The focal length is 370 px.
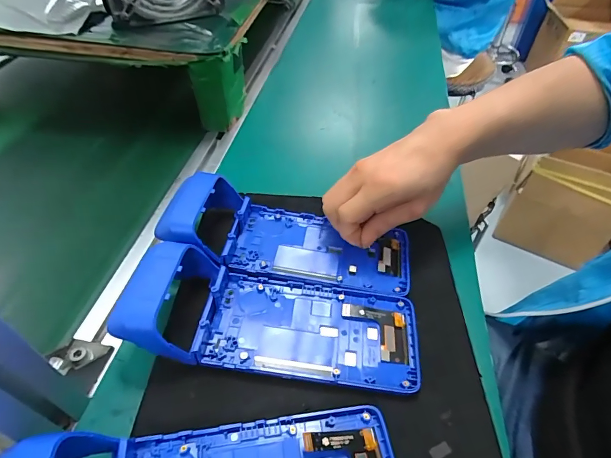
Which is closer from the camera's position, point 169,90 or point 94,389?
point 94,389

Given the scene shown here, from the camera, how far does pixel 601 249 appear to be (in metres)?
1.208

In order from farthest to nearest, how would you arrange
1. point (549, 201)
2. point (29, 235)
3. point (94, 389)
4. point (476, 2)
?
point (549, 201)
point (476, 2)
point (29, 235)
point (94, 389)

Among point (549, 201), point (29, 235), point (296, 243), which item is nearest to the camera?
point (296, 243)

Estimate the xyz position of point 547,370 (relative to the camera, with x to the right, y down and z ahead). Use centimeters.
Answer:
(25.7, 15.0, 39.5)

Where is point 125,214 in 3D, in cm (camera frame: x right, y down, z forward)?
(-21.3, -1.7, 44.2)

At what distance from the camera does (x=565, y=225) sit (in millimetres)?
1246

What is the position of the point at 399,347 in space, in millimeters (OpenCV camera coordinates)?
(74, 93, 292)

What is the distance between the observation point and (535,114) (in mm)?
343

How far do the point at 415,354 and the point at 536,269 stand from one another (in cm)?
122.3

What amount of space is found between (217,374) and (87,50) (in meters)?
0.420

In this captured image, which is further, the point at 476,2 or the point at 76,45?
the point at 476,2

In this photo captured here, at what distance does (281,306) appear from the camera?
12.25 inches

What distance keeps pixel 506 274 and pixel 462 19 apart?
844mm

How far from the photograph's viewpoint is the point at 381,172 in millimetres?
311

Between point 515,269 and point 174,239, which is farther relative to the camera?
point 515,269

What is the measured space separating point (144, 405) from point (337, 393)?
0.446 ft

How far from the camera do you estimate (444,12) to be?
1095 mm

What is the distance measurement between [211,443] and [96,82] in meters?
0.564

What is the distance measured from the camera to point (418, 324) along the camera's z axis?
0.313 meters

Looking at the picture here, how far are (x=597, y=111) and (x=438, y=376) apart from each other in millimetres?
293

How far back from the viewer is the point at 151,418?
0.253m

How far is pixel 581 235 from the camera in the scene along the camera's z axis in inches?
48.37
